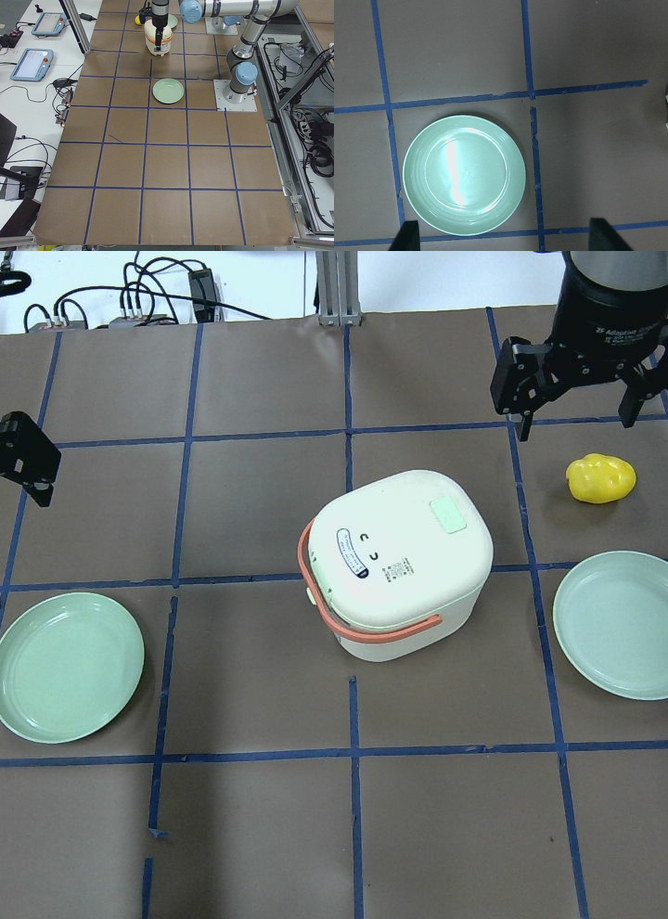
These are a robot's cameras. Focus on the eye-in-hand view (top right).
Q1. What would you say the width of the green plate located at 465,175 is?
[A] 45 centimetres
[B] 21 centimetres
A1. B

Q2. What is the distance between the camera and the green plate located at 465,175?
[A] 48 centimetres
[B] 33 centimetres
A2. A

